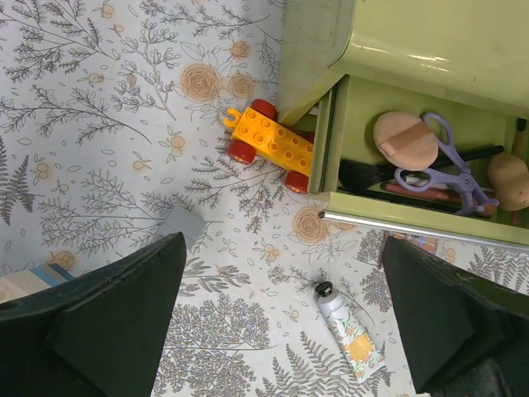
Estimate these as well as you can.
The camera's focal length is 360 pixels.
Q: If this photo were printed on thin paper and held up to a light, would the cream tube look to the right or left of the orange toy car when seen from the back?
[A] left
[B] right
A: [A]
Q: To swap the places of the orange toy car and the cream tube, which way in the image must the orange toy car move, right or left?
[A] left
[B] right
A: [B]
